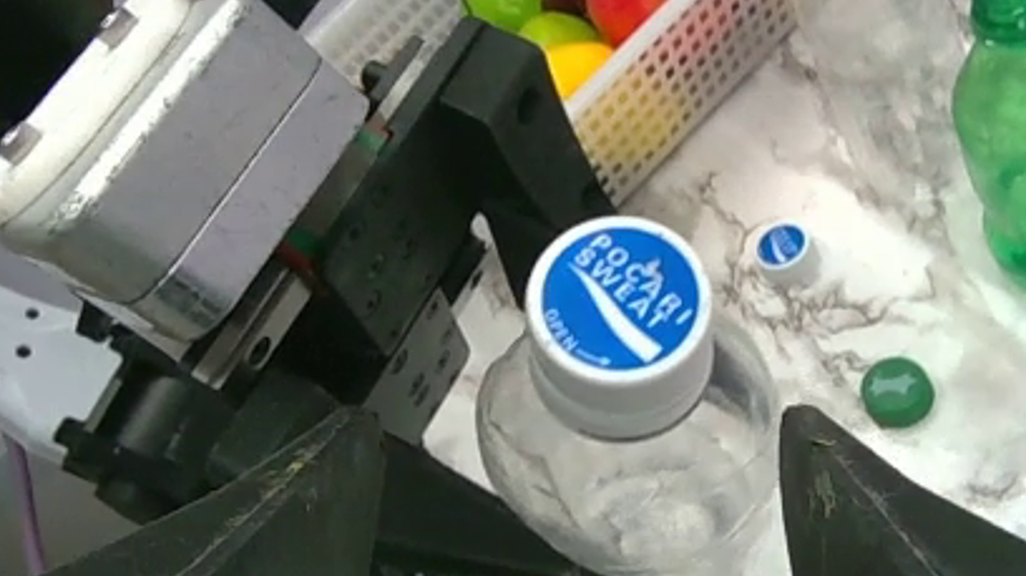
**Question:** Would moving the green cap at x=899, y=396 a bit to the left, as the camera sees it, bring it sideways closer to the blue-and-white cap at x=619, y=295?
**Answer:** Yes

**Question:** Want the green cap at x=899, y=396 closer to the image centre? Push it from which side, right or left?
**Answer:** Right

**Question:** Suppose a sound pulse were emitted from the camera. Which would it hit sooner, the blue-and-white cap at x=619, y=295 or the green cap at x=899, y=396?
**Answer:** The blue-and-white cap

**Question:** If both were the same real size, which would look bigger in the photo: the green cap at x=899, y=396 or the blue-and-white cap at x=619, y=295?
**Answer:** The blue-and-white cap

